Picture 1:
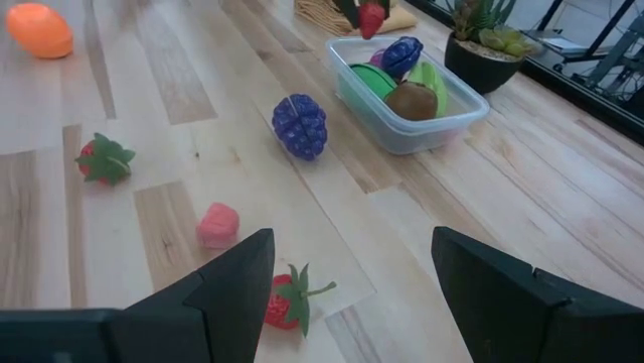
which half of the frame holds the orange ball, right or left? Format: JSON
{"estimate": "left"}
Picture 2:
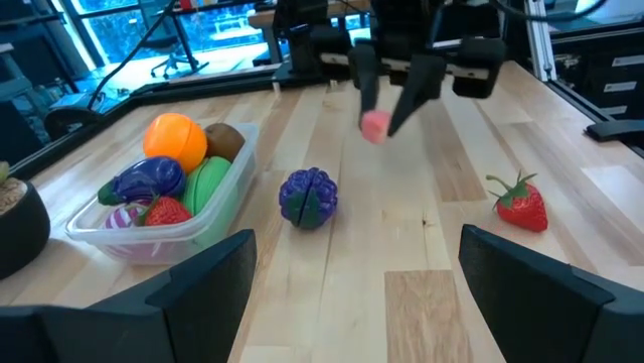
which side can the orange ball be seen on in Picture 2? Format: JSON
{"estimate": "left"}
